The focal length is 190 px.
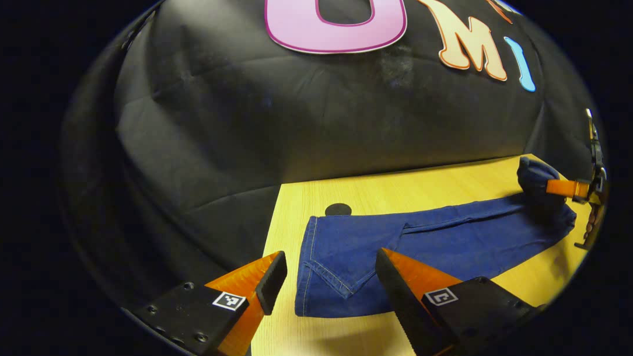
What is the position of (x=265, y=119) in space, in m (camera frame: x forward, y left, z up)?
(0.368, 0.110, 0.138)

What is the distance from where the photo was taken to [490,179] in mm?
389

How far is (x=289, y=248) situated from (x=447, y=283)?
283mm

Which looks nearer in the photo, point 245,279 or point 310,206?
point 245,279

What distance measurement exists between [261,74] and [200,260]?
62.7 centimetres

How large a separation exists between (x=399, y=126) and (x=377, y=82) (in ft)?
0.42

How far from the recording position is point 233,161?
425mm

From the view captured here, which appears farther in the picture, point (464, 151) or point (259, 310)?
point (464, 151)

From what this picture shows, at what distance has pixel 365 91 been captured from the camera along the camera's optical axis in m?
0.34

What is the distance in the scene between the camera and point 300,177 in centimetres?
47.4

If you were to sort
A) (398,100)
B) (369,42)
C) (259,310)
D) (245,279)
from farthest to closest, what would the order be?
1. (398,100)
2. (369,42)
3. (245,279)
4. (259,310)

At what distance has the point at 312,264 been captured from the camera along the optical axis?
264 millimetres

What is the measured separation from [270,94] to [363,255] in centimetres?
37.5

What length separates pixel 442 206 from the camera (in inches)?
13.76

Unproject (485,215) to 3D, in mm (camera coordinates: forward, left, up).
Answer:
(266, -352, -91)

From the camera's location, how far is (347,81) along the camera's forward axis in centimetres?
32.3

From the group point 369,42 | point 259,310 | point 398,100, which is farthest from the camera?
point 398,100

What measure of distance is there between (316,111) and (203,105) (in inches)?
10.04

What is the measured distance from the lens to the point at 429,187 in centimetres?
42.1

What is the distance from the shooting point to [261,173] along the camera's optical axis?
0.45 metres

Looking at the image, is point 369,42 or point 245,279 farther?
point 369,42

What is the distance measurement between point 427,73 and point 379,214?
0.38 metres

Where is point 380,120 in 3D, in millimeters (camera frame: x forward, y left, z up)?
(378, -139, 145)
